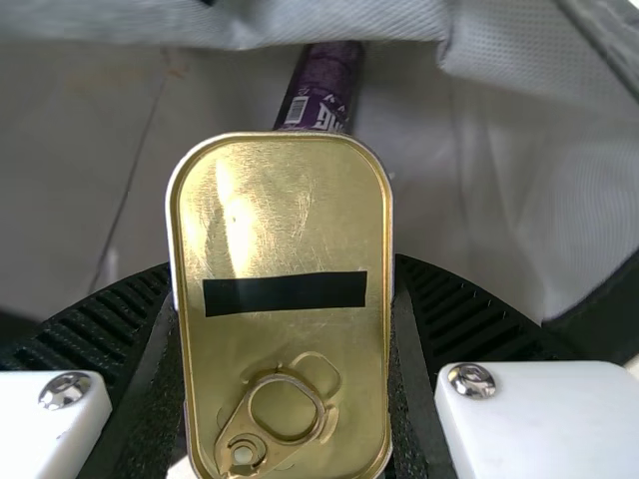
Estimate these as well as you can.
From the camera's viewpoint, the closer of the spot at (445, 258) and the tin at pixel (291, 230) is the tin at pixel (291, 230).
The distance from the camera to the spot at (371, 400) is 4.1 inches.
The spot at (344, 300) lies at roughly 4.0 inches from the camera.
